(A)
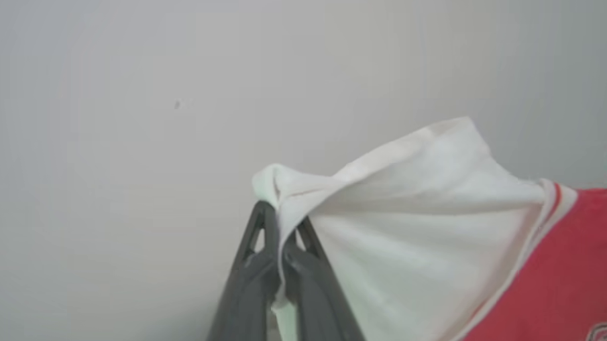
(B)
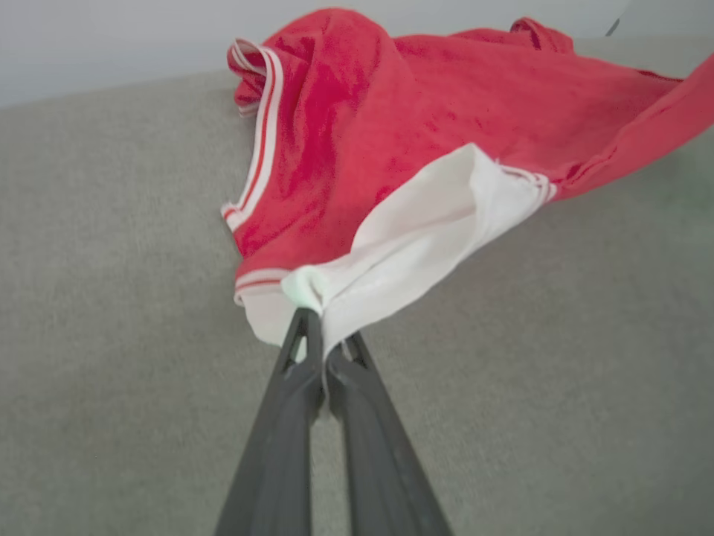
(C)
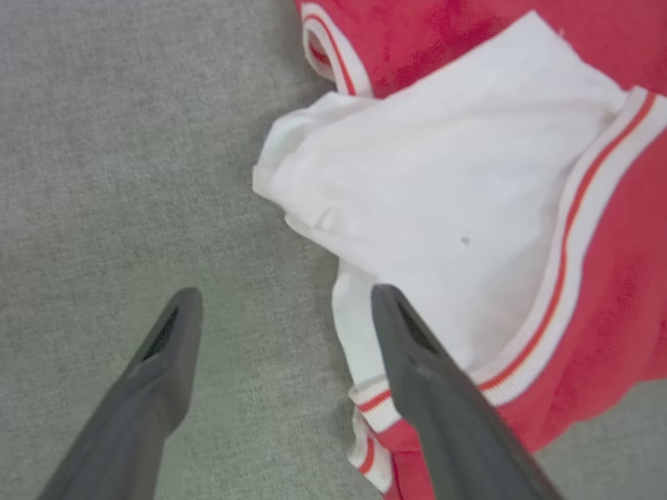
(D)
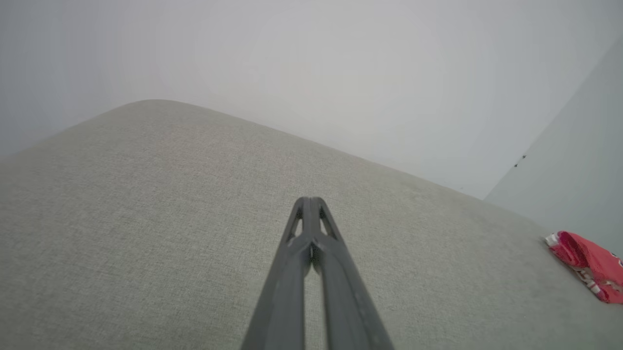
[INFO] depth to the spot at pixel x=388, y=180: 458 millimetres
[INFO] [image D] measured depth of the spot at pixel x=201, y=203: 268 millimetres
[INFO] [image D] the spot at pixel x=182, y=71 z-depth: 623 millimetres
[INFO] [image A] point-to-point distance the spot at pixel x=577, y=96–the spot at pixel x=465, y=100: 180 millimetres
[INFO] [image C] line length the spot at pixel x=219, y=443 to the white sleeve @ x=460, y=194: 142 millimetres
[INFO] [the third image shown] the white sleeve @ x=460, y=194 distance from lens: 174 millimetres
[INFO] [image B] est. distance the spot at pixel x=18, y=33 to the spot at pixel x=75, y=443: 441 millimetres
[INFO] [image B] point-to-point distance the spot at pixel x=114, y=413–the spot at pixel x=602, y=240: 369 millimetres
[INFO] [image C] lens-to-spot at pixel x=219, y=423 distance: 177 millimetres
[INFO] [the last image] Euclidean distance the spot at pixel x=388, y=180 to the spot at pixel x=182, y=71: 584 millimetres
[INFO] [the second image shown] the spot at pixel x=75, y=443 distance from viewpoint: 201 millimetres
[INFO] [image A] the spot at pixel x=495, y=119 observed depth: 490 millimetres
